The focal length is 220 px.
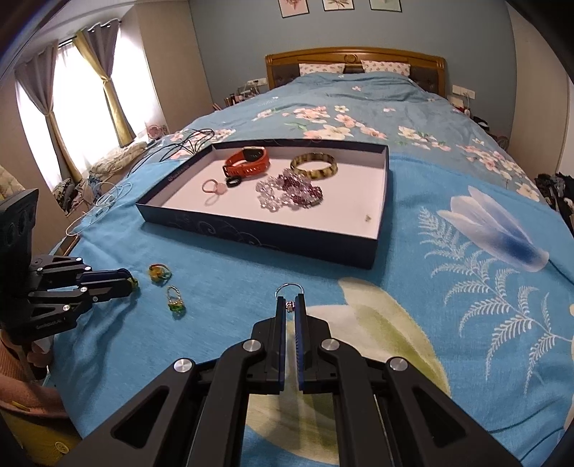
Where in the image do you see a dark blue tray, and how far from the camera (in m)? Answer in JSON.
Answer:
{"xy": [250, 234], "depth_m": 0.186}

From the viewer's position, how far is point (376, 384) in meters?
0.062

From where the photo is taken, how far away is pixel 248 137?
1.858 ft

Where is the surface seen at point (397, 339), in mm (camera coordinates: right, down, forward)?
(69, 58, 119)

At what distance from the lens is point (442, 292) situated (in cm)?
13.4

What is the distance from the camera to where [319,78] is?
146.2 centimetres

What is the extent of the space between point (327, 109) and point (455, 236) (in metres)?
0.777

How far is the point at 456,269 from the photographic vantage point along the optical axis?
0.144 m

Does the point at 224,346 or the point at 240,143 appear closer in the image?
the point at 224,346

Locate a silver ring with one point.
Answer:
(290,289)

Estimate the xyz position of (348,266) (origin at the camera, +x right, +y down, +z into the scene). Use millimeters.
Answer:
(47, 13, 166)

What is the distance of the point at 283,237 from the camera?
0.172m

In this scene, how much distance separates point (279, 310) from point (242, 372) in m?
0.045

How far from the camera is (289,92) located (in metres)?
1.322

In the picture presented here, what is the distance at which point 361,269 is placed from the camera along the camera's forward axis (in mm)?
162

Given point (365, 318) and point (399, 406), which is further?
point (365, 318)

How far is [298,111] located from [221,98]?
2.389 metres

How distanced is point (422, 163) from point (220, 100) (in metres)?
3.011

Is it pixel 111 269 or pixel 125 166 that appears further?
pixel 125 166
